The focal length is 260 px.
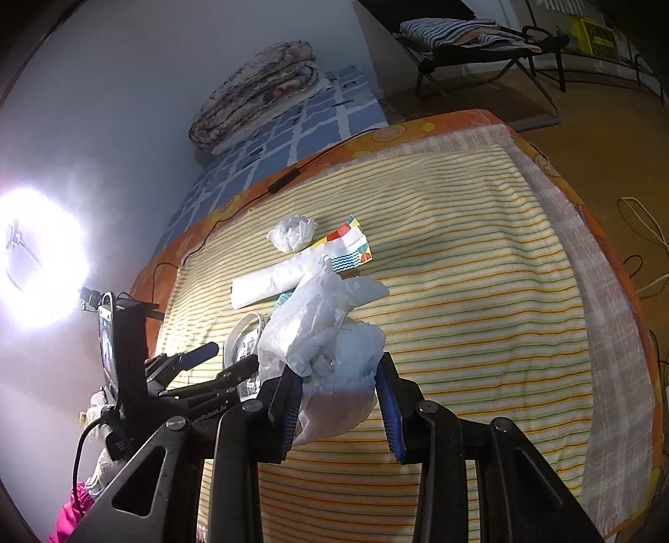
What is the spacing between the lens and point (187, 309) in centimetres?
38.5

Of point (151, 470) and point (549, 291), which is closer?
point (151, 470)

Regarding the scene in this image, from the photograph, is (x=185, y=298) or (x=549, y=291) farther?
(x=185, y=298)

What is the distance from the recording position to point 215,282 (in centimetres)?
37.3

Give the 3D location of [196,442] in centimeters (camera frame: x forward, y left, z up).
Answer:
(6.1, 4.4, -4.8)

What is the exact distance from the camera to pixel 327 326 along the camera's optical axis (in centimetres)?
11.0

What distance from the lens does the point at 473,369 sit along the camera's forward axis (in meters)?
0.164

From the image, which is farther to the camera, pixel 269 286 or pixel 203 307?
pixel 203 307

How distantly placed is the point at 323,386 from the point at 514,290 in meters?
0.171

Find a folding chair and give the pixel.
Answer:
(474,55)

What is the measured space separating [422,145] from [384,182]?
9.2 centimetres

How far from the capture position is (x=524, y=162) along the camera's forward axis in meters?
0.229

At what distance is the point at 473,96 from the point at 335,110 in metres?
0.906

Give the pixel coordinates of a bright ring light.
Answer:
(42, 260)

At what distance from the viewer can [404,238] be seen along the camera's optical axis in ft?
0.822

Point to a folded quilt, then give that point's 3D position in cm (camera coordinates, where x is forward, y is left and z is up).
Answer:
(259, 96), at (91.2, 35.8, 90.4)

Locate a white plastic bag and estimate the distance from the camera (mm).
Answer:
(326, 334), 109 mm

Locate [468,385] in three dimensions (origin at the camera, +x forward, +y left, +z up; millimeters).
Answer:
(160, -97, -70)

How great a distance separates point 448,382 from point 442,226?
0.151m

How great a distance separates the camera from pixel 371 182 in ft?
1.043

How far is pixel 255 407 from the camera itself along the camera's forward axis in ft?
0.244
